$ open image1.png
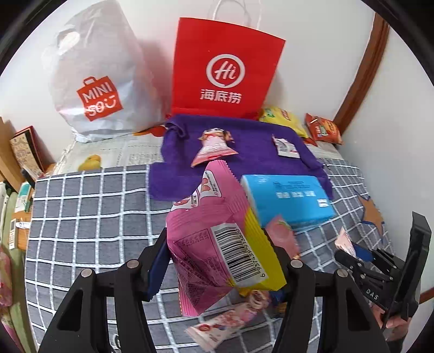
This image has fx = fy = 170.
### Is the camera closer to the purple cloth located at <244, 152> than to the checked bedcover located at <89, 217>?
no

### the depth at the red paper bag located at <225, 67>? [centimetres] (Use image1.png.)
28.9 cm

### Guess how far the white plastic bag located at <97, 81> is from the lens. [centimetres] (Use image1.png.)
20.6 cm

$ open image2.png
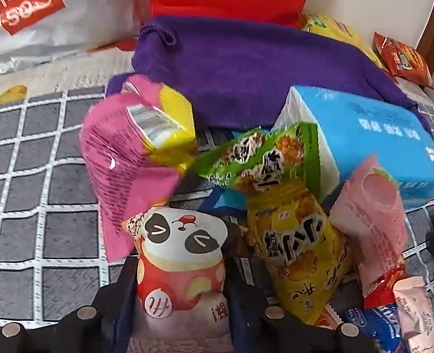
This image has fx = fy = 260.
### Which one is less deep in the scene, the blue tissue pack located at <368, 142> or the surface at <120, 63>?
the blue tissue pack located at <368, 142>

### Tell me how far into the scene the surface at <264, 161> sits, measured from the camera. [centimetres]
14.8 cm

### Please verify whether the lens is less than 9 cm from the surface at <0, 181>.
no

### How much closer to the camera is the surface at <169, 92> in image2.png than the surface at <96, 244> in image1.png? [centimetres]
5.8 cm

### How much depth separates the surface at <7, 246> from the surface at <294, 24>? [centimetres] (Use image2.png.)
21.3 cm

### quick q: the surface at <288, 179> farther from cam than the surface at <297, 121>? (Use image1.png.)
no

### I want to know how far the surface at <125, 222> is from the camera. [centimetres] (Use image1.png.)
21.5 cm

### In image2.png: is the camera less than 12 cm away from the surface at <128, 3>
no

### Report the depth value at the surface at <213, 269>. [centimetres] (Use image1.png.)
7.7 cm

